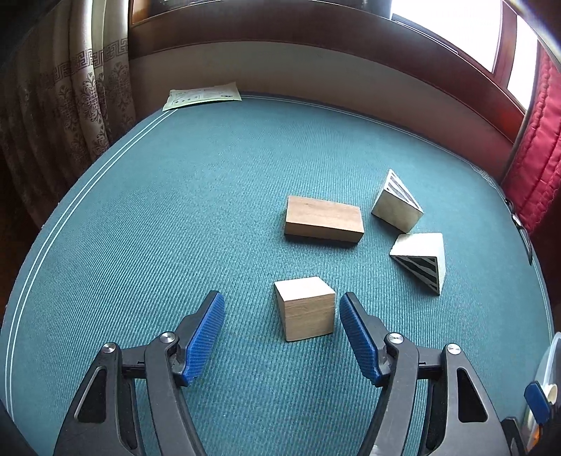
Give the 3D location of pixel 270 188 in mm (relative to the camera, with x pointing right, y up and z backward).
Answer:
(-10, 43, -189)

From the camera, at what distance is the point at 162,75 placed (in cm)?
36.1

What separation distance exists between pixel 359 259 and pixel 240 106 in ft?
1.024

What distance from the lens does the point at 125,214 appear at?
0.511ft

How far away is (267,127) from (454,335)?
31.4 centimetres

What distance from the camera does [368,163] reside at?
24.0 centimetres

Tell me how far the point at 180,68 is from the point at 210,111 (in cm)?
23.8

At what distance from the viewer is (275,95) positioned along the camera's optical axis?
36.3cm

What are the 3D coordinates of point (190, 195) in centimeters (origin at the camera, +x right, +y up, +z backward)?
(-7.9, 3.6, -17.5)

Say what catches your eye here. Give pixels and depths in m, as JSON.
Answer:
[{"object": "small pale wooden cube", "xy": [305, 307], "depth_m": 0.112}, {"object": "paper sheet", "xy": [202, 95], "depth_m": 0.323}, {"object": "flat brown wooden block", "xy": [323, 219], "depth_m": 0.154}]

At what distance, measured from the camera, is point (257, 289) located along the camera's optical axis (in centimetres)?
13.2

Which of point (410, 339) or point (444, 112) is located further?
point (444, 112)

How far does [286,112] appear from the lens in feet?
1.014

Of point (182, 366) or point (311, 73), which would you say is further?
point (311, 73)

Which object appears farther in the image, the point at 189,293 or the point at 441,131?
the point at 441,131

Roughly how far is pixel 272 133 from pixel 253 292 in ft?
0.686

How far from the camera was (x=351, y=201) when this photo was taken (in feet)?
0.629

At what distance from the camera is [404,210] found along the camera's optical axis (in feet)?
0.530
